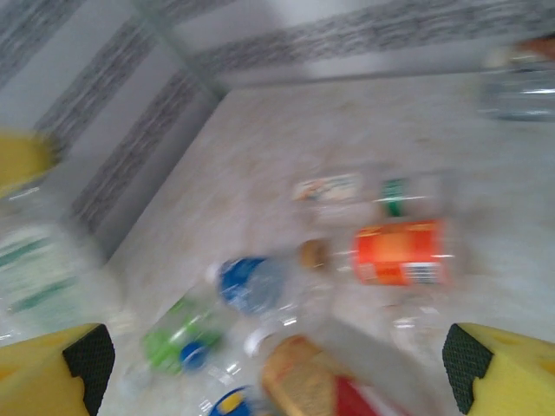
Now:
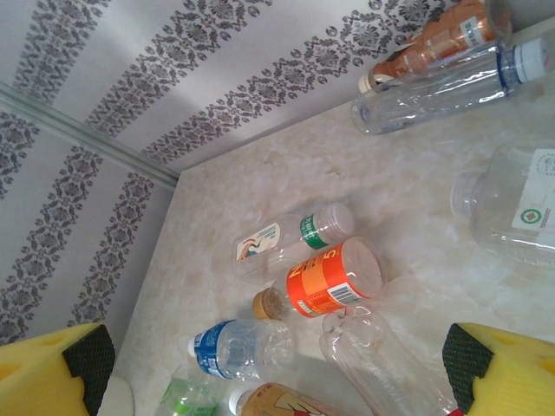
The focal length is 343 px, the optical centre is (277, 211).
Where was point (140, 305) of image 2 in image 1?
[150, 210]
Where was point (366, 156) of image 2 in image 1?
[470, 138]
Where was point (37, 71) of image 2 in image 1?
out of view
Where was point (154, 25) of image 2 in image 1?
out of view
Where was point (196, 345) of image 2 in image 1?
[223, 271]
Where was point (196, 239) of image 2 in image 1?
[233, 163]
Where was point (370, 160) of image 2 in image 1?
[475, 144]
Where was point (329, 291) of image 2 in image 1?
[405, 265]
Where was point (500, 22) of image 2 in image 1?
out of view
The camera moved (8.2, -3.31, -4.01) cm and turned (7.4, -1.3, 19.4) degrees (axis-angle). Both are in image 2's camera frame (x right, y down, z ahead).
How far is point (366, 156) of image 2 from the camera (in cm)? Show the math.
In image 1: (470, 138)
Lens distortion: small
Corrected for the turn = (470, 138) rotated by (-7.4, 1.3, -19.4) degrees = (447, 122)
Shift in x = 447 - 366 = 81 px
Pixels from centre = 447 - 277 = 170 px
Depth = (focal length × move right - pixels from centre × move ahead) / shift = (343 × 8.2 - 170 × (-4.01)) / 81 = (2812.6 - (-681.7)) / 81 = 3494.3 / 81 = 43.1 cm
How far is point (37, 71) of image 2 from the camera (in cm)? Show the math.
In image 1: out of view, so can't triangulate
Estimated depth ≈ 60.9 cm
